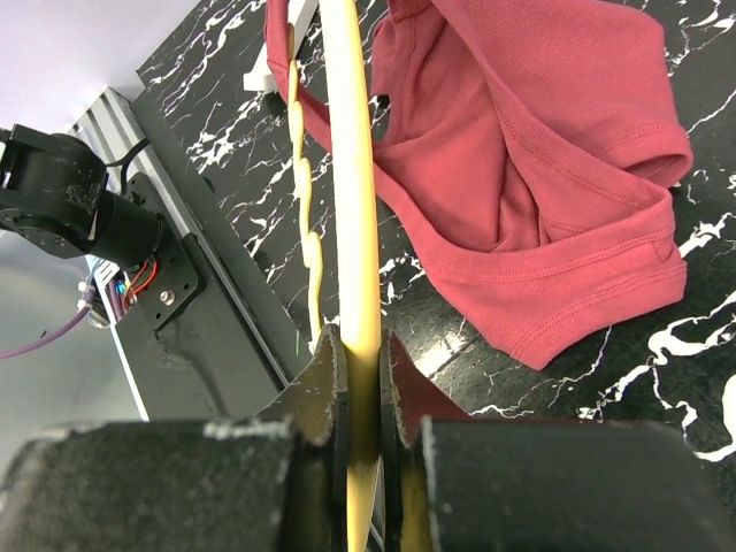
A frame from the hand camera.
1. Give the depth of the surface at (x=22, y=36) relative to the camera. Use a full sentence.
From where the picture was taken, the surface at (x=22, y=36) is about 53.4 cm away.
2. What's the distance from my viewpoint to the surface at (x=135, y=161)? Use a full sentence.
The surface at (x=135, y=161) is at a depth of 53.4 cm.
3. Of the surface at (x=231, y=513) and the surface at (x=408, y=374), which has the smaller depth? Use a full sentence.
Between the surface at (x=231, y=513) and the surface at (x=408, y=374), the lens is nearest to the surface at (x=231, y=513).
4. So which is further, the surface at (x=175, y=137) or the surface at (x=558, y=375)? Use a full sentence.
Of the surface at (x=175, y=137) and the surface at (x=558, y=375), the one with the larger depth is the surface at (x=175, y=137).
